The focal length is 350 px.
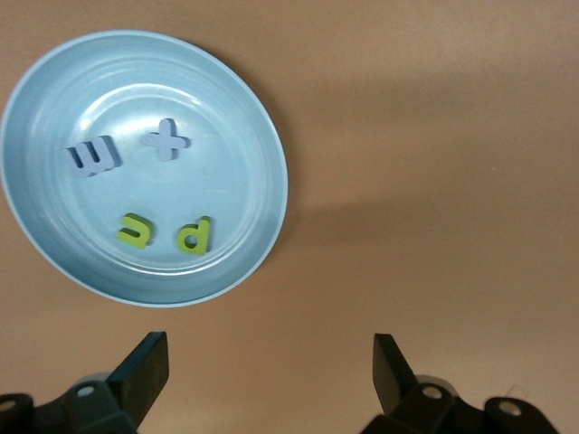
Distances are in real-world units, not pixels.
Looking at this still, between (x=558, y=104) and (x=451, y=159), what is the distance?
3.51 inches

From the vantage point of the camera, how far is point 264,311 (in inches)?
12.59

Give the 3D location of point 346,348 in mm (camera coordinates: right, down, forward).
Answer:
(53, 124, 338)

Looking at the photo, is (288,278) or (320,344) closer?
(288,278)

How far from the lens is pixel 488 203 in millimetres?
295

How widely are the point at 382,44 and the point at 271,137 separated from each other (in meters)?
0.105

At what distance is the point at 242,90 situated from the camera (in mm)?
228

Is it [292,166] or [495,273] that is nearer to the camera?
[292,166]

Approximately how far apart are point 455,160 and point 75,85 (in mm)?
287

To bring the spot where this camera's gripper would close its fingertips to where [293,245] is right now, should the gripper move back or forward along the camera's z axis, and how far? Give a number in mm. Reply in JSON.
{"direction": "forward", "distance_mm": 134}

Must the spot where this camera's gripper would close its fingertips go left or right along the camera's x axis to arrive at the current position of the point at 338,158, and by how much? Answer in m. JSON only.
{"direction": "right", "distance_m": 0.047}

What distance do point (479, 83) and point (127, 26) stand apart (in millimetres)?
256

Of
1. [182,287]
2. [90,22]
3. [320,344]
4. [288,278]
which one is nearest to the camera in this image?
[90,22]

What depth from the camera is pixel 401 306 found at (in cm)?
32.5

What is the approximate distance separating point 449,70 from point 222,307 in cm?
26.7

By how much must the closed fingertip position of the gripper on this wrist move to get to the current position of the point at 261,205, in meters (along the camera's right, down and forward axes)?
(-0.014, -0.074, 0.106)

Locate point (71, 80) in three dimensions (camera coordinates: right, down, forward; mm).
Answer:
(-150, -95, 236)

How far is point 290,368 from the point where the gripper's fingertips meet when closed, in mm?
198

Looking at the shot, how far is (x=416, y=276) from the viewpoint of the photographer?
0.315m

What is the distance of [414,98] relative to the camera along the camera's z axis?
0.262 m

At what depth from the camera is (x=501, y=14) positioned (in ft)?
0.807

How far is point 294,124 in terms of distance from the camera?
10.41 inches

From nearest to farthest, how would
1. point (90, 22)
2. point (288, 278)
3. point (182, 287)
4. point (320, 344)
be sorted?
1. point (90, 22)
2. point (182, 287)
3. point (288, 278)
4. point (320, 344)

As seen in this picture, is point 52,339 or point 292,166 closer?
point 292,166

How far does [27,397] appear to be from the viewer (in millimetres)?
102

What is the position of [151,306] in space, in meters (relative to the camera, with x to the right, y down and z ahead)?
(-0.113, 0.068, 0.280)

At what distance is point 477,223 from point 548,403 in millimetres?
241
